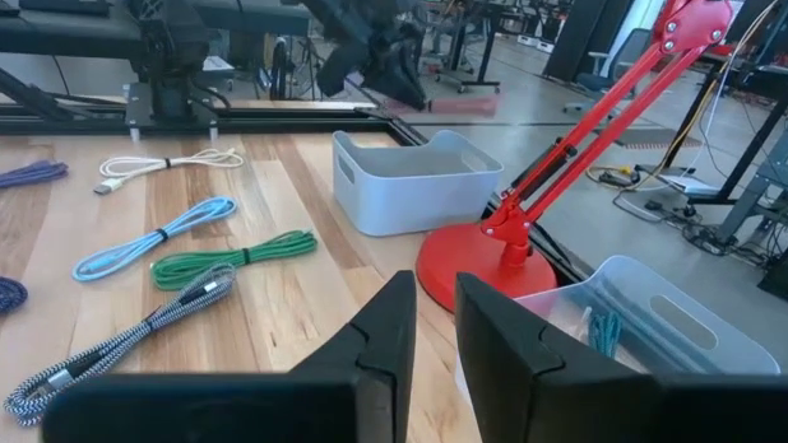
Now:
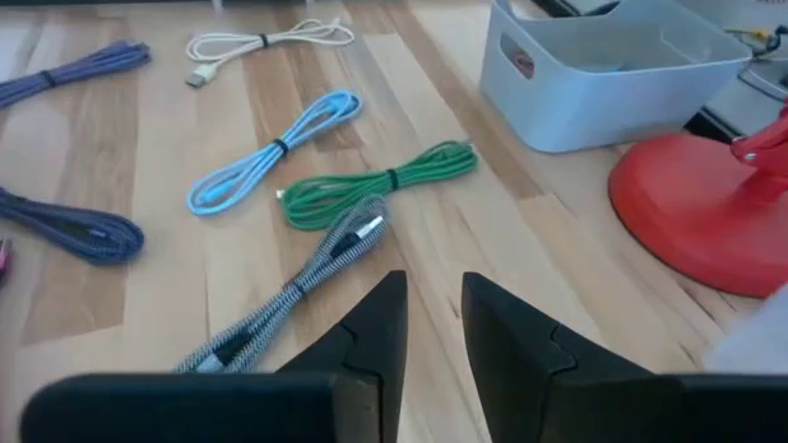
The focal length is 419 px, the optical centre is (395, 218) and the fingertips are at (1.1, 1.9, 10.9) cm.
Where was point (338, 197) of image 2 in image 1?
[198, 267]
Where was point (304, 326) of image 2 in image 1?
[148, 351]
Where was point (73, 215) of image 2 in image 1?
out of view
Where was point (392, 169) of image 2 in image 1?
[245, 248]
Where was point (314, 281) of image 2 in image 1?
[163, 320]
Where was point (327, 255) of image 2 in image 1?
[177, 302]
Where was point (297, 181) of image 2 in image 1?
[167, 255]
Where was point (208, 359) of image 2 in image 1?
[60, 372]
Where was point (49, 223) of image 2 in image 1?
out of view
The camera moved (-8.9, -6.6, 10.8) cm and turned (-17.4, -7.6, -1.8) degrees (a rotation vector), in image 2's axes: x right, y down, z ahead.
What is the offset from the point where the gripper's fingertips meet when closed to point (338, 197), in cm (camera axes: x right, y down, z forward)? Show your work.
Same point in image 1: (198, 267)
Lens distortion: small
Corrected for the turn = (198, 267) rotated by (17.4, 7.6, 1.8) degrees = (261, 134)
Disparity in x = 261 - 338 = -77 px
Pixels from centre = 261 - 395 = -134 px
Depth = (focal length * move right - pixels from centre * move ahead) / disparity = (419 * (-8.9) - (-134) * 10.8) / (-77) = (-3729.1 - (-1447.2)) / (-77) = -2281.9 / (-77) = 29.6 cm
Right of the camera = (x - centre x) * depth / focal length = (338 - 395) * 29.6 / 419 = -4.0 cm
Down from the camera = (y - centre y) * depth / focal length = (197 - 218) * 29.6 / 419 = -1.5 cm
From the fingertips = (right, down, depth) - fingertips = (-4.0, -1.5, 29.6) - (1.1, 1.9, 10.9) = (-5.1, -3.4, 18.7) cm
Is that point where the fingertips would close? no
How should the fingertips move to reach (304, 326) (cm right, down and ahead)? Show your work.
Same point in image 1: (148, 351)
Lens distortion: small
Corrected for the turn = (148, 351) rotated by (17.4, 7.6, 1.8) degrees = (225, 209)
Disparity in y = 209 - 326 = -117 px
Pixels from centre = 209 - 218 = -9 px
Depth = (focal length * move down - pixels from centre * move ahead) / disparity = (419 * (-6.6) - (-9) * 10.8) / (-117) = (-2765.4 - (-97.2)) / (-117) = -2668.2 / (-117) = 22.8 cm
Right of the camera = (x - centre x) * depth / focal length = (304 - 395) * 22.8 / 419 = -5.0 cm
Down from the camera = (y - centre y) * depth / focal length = (326 - 218) * 22.8 / 419 = 5.9 cm
From the fingertips = (right, down, depth) - fingertips = (-5.0, 5.9, 22.8) - (1.1, 1.9, 10.9) = (-6.1, 4.0, 11.9) cm
Is that point where the fingertips would close? no
